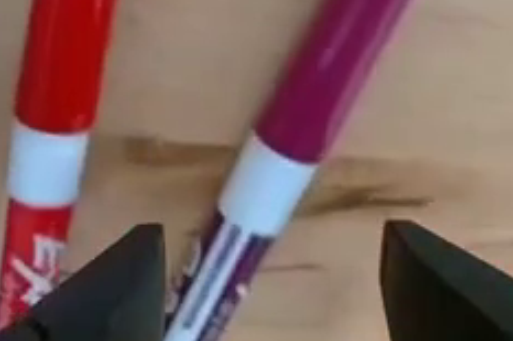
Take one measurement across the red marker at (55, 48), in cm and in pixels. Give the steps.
Physical size ≈ 1.0 cm
Opposite edges: (27, 43), (105, 57)
Size in pixels = √((105 - 27)² + (57 - 43)²) = 79 px
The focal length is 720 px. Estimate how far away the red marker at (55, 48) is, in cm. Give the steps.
Depth = focal length · physical size / size in pixels = 720 · 1.0 / 79 = 9.1 cm
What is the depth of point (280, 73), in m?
0.11
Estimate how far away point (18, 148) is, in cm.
10.0
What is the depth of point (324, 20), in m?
0.10
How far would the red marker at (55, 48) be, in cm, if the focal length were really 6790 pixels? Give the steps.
Depth = focal length · physical size / size in pixels = 6790 · 1.0 / 79 = 85.9 cm
